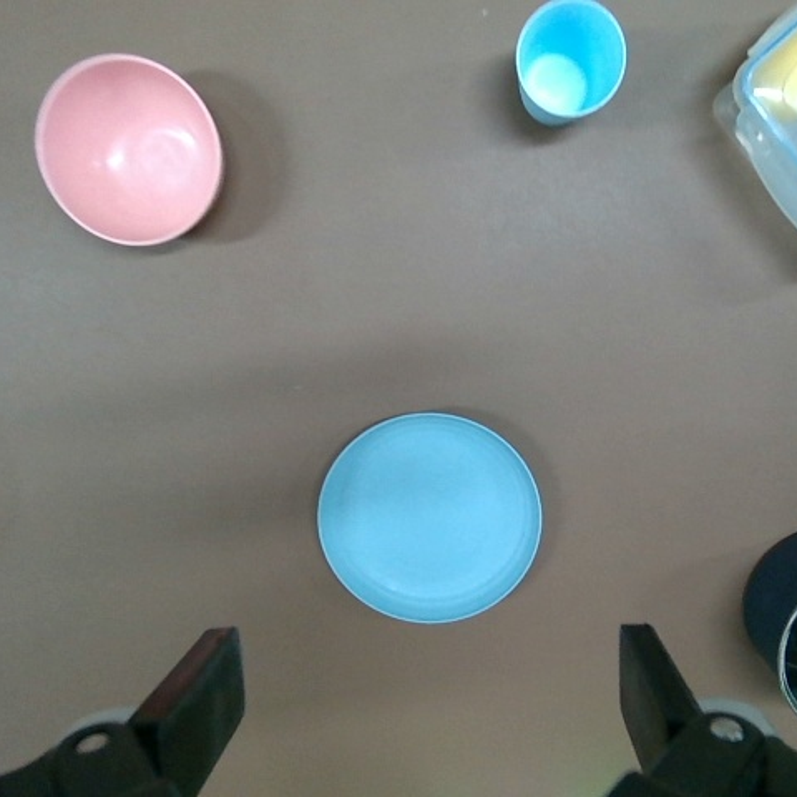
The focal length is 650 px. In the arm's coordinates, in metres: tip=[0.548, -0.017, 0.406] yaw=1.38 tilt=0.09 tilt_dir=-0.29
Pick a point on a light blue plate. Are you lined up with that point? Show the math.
Light blue plate: pixel (429, 513)
Where the gripper would land: (462, 374)
Error right in the picture ~ -0.032 m
Error up in the picture ~ -0.128 m
Picture right, in the arm's axes = (cos(yaw), sin(yaw)) = (cos(1.38), sin(1.38)) = (0.190, 0.982)
Picture up, in the arm's axes = (-sin(yaw), cos(yaw)) = (-0.982, 0.190)
Move = error right * picture right + error up * picture up = -0.032 * (0.190, 0.982) + (-0.128) * (-0.982, 0.190) = (0.120, -0.056) m
New position = tip + move = (0.548, -0.017) + (0.120, -0.056) = (0.668, -0.073) m
Length of the move = sqrt(0.120**2 + (-0.056)**2) = 0.132 m
Lined up (within 0.02 m)? 0.132 >= 0.02, so no
